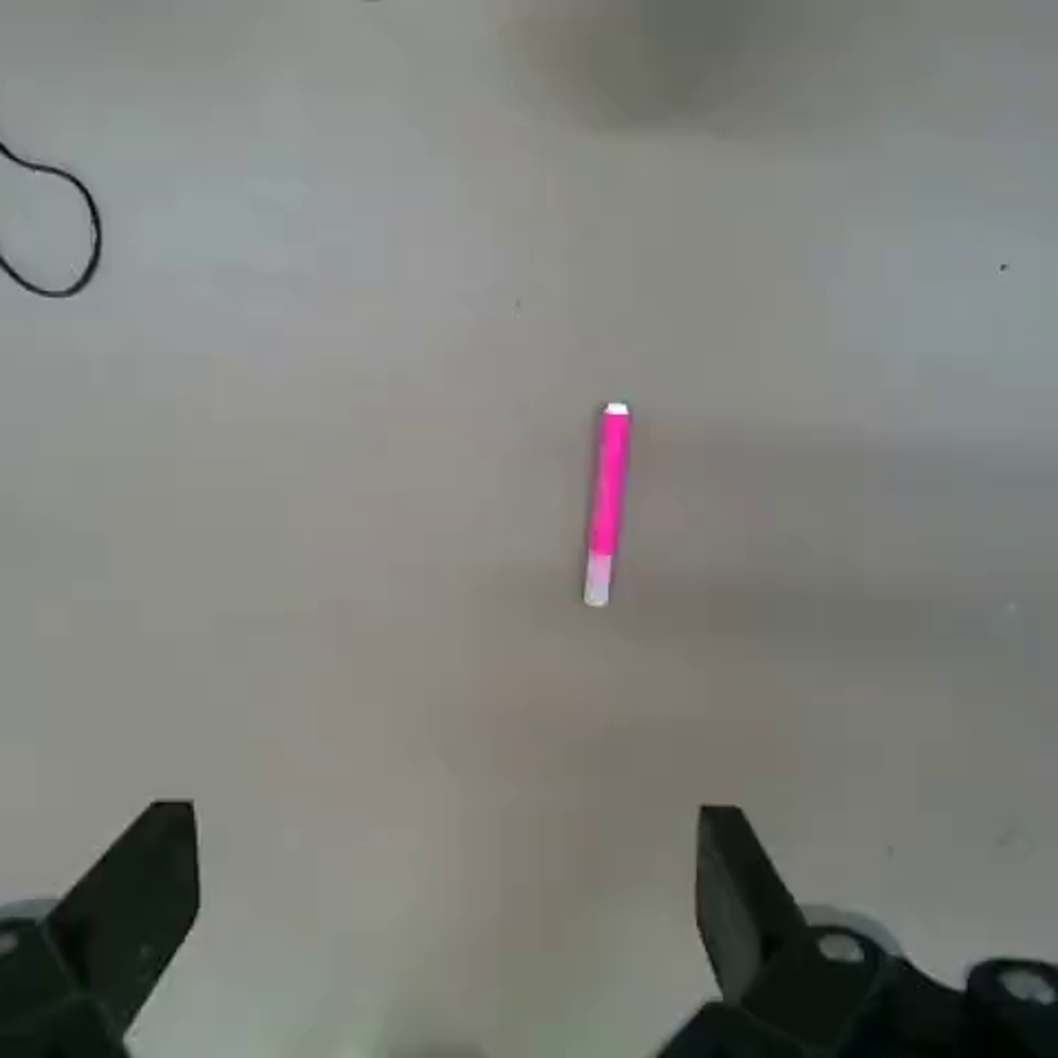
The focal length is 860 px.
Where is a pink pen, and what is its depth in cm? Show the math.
Location: (607, 503)
Edges: (597, 605), (616, 403)
Apparent size = √((616 - 597)² + (605 - 403)²) = 203 px
Physical size ≈ 13.2 cm
Depth = focal length · physical size / apparent size = 860 · 13.2 / 203 = 55.9 cm
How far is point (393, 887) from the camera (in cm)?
63.3
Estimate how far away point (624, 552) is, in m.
0.568
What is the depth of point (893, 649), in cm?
58.0
